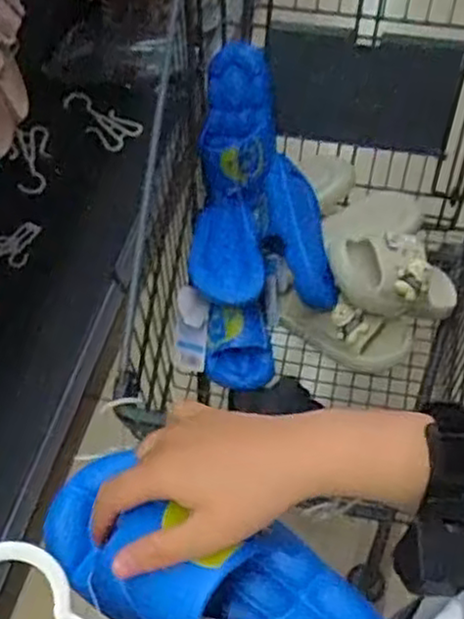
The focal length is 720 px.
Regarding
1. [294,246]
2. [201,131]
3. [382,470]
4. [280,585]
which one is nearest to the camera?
[382,470]

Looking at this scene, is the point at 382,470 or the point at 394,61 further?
the point at 394,61

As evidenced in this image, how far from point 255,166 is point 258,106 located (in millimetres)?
85

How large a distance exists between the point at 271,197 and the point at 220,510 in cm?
68.6

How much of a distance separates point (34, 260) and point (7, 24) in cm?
52.1

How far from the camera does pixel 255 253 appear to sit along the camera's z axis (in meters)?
1.007

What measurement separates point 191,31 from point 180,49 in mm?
49

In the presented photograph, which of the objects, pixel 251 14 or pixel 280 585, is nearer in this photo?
pixel 280 585

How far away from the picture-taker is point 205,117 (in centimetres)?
103.3

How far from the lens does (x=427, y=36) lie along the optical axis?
1.002 meters

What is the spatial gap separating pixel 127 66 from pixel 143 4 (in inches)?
6.81

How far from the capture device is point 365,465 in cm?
37.4

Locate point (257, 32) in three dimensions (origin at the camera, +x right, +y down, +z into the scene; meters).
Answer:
(0.036, -0.381, 1.049)

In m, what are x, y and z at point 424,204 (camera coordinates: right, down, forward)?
(0.300, -0.161, 1.152)

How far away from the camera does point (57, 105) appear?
1.675m

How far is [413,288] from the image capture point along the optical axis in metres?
0.948

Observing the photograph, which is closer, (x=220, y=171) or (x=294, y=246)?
(x=294, y=246)

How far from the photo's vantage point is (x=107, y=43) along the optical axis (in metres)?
1.725

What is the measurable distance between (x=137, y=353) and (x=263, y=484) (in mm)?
395

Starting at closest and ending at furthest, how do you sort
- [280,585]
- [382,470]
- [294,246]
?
[382,470] → [280,585] → [294,246]

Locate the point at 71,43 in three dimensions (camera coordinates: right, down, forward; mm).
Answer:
(-373, -614, 1751)

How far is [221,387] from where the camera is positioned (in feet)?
3.213

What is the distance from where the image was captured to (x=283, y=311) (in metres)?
1.041
